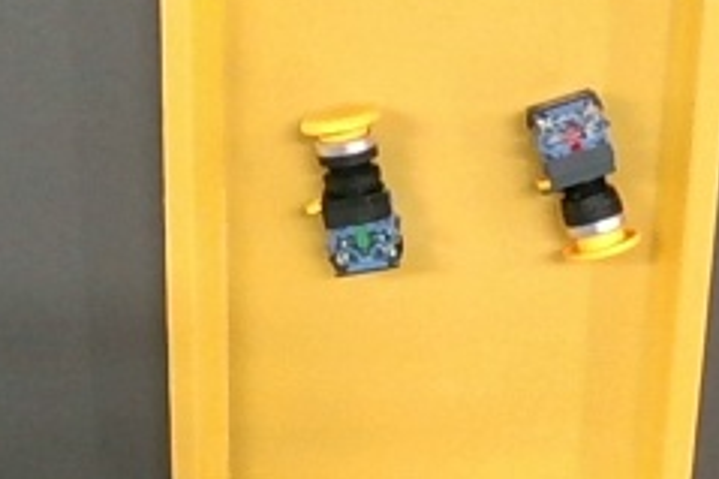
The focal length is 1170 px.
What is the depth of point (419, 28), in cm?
56.9
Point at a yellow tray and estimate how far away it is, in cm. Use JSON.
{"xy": [431, 402], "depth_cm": 61.8}
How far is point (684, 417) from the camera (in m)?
0.591
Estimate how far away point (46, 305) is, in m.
0.614
